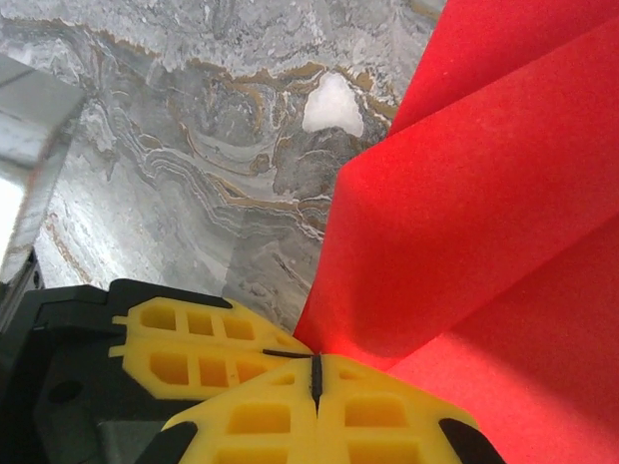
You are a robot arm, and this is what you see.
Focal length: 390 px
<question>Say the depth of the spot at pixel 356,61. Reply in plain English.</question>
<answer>Looking through the camera, the spot at pixel 356,61 is about 108 millimeters away.</answer>
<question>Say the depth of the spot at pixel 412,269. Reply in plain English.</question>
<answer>Looking through the camera, the spot at pixel 412,269 is about 96 millimeters away.</answer>
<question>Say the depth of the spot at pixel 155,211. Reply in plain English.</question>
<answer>Looking through the camera, the spot at pixel 155,211 is about 176 millimeters away.</answer>
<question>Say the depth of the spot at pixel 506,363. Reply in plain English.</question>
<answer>Looking through the camera, the spot at pixel 506,363 is about 96 millimeters away.</answer>
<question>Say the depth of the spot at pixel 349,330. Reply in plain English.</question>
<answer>Looking through the camera, the spot at pixel 349,330 is about 112 millimeters away.</answer>
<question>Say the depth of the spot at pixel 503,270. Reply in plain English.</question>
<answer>Looking through the camera, the spot at pixel 503,270 is about 90 millimeters away.</answer>
